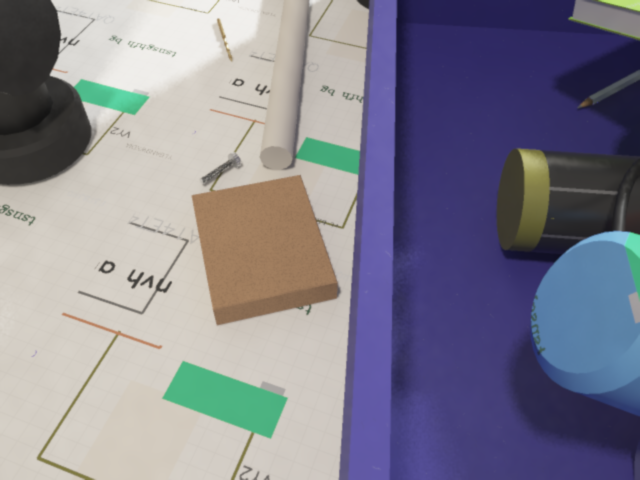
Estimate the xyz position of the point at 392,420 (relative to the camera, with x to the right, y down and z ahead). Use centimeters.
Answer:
(4.1, 10.3, 34.5)

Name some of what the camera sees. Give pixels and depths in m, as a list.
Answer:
- box (262, 249): 0.397 m

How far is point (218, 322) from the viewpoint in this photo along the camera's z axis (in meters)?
0.382

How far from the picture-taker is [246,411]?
13.81 inches

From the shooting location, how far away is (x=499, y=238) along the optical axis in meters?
0.423

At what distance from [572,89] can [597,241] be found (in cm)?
34.0

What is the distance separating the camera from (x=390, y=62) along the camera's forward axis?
0.907 feet

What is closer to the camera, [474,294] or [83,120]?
[474,294]

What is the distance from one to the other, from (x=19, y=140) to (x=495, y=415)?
372 millimetres

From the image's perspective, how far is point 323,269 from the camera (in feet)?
1.272

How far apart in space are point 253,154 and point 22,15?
182mm

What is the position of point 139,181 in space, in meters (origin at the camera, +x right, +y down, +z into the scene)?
(-0.137, -0.045, 0.461)

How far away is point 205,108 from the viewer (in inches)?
20.21

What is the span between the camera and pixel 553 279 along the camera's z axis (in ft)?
0.819

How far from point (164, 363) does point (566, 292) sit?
0.238 meters

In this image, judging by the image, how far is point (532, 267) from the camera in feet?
1.352

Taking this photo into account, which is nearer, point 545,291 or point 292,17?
point 545,291

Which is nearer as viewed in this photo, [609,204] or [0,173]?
[609,204]
